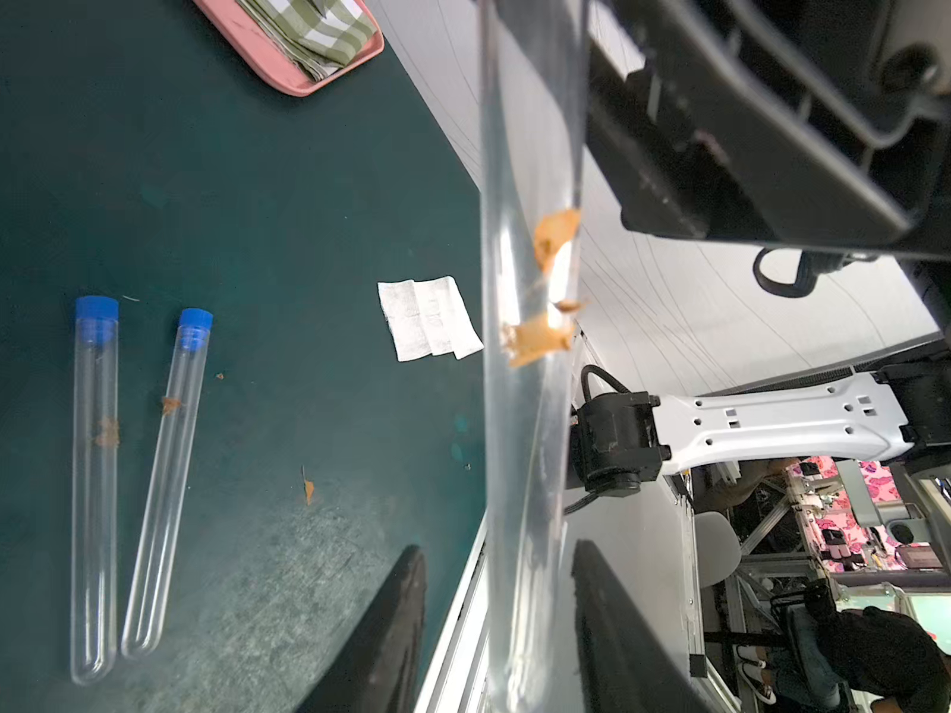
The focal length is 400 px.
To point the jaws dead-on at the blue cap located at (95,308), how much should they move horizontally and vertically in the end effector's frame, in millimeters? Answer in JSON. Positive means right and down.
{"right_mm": -198, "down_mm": -14}
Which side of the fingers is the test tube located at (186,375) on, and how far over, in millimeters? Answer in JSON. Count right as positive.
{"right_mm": -175}
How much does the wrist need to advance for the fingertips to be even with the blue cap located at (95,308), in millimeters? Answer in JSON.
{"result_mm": 120}
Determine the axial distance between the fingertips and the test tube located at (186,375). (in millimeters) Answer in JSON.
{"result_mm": 130}
